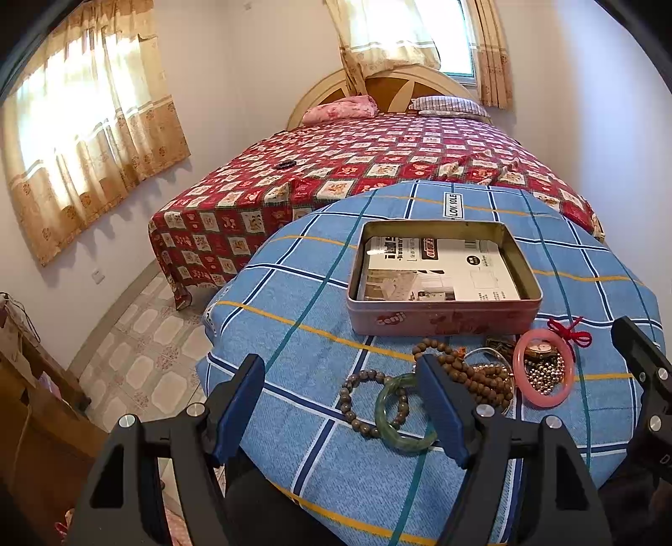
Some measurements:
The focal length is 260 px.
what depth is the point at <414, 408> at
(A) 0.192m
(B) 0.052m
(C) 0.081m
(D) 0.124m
(A) 0.192m
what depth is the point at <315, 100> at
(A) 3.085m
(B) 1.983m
(B) 1.983m
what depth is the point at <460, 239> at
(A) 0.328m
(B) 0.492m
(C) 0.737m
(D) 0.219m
(A) 0.328m
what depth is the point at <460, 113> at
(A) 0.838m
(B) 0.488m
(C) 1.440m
(C) 1.440m
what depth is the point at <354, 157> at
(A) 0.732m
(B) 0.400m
(A) 0.732m
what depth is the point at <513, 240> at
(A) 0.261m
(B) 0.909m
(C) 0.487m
(A) 0.261m
